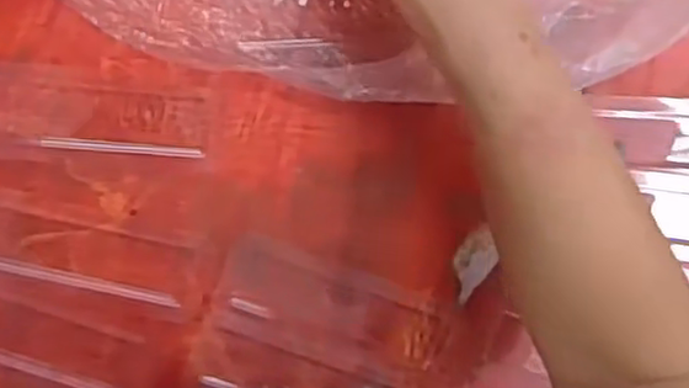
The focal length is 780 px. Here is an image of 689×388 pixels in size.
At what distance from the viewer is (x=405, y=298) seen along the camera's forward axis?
442mm

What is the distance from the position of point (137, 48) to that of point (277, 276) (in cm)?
13.9

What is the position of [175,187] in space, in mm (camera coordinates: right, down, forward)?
(-87, -3, 395)

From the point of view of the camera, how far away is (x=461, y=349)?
0.456 meters

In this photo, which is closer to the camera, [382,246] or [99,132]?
[99,132]

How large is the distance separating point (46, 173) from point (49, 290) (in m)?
0.059

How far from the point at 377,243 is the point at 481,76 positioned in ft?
0.395

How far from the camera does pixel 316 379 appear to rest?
1.431 feet

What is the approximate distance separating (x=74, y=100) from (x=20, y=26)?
0.045 meters

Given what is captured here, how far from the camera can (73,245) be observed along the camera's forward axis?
387mm

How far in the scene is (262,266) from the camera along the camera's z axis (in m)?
0.414

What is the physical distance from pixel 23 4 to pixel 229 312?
7.40 inches

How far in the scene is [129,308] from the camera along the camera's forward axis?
39.6 cm

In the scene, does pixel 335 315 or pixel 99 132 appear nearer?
pixel 99 132

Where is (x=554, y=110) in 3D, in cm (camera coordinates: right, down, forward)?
(9.0, -3.7, 35.4)

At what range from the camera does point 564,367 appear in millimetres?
373

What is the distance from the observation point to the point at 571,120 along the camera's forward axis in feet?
1.167

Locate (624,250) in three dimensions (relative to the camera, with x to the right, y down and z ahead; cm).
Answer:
(11.7, 2.3, 35.6)

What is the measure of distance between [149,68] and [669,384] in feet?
0.897

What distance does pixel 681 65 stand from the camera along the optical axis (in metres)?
0.460
